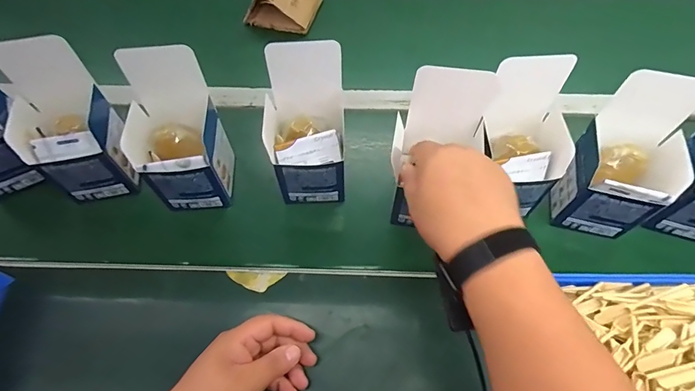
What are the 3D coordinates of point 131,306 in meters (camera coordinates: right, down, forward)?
(-0.253, 0.130, 0.456)

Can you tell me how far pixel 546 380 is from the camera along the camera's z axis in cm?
24.7

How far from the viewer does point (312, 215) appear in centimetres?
53.8

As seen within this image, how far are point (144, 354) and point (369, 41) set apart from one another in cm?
57.9

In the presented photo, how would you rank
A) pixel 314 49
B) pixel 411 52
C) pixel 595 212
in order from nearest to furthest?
pixel 314 49, pixel 595 212, pixel 411 52

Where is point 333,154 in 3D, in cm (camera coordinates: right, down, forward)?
(-1.7, -4.9, 46.4)

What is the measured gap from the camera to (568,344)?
0.246m

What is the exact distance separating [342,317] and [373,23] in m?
0.493

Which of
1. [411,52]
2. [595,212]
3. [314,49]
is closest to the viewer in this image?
[314,49]

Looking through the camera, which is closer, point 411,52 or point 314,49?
point 314,49

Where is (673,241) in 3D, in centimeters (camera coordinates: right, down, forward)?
(40.4, 5.6, 48.3)

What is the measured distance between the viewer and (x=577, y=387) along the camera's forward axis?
0.782ft

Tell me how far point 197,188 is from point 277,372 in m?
0.234

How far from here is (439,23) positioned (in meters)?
0.689

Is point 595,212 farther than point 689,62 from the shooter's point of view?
No

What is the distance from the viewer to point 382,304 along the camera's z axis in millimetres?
450

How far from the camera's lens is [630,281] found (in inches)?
16.60

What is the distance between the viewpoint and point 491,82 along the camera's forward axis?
0.402 meters

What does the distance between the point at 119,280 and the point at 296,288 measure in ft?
0.667

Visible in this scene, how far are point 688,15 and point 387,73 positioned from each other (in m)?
0.529

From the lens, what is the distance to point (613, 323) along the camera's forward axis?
1.329 ft

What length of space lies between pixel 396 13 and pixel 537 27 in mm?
281
